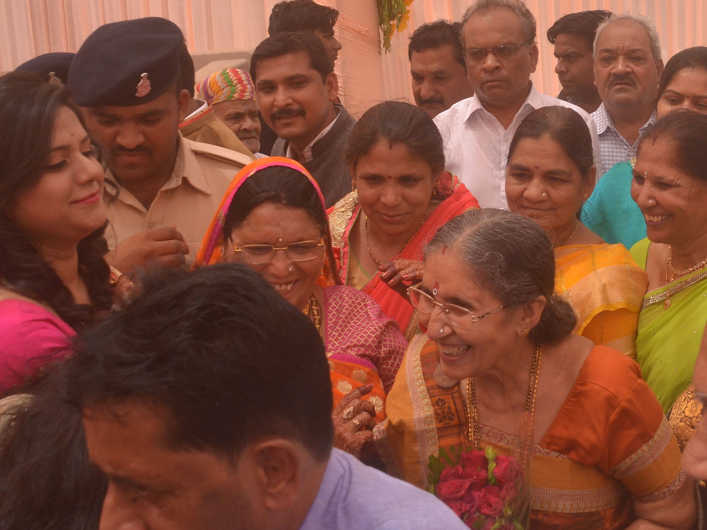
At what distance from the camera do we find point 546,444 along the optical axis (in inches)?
87.8

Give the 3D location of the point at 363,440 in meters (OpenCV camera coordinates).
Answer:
(0.03, 0.48, 2.12)

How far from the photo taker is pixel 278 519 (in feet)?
4.09

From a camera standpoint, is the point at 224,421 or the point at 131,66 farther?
the point at 131,66

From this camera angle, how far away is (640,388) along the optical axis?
86.1 inches

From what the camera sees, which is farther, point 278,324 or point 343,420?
point 343,420

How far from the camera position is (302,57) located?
408cm

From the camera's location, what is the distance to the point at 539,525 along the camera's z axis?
221cm

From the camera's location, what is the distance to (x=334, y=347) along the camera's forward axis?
2.62m

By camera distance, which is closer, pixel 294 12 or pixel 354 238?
pixel 354 238

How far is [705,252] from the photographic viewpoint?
2918 mm

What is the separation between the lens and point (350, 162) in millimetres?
3268

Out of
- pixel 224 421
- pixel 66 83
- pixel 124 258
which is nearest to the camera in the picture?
pixel 224 421

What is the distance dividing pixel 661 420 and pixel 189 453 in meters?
1.50

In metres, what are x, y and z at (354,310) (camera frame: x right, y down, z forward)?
(0.00, 0.16, 2.74)

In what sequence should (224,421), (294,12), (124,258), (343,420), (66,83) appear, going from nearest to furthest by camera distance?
(224,421) < (343,420) < (124,258) < (66,83) < (294,12)

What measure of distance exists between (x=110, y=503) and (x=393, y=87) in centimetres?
708

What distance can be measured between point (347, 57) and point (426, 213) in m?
4.27

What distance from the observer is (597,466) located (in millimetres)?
2225

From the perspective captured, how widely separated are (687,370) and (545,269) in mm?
743

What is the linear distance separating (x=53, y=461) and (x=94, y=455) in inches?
11.3

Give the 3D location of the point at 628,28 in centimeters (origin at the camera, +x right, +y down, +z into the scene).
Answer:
(153, -132, 436)

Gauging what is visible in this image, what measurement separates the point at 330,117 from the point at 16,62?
303 cm
